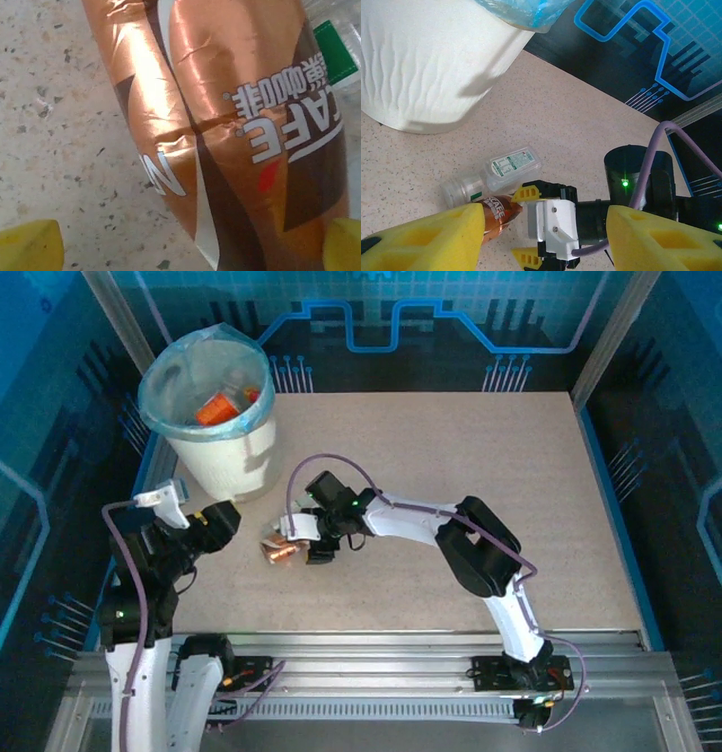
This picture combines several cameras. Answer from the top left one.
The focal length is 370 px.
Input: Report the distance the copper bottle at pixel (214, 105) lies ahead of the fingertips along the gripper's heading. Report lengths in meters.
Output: 0.006
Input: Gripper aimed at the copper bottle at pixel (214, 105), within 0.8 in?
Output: No.
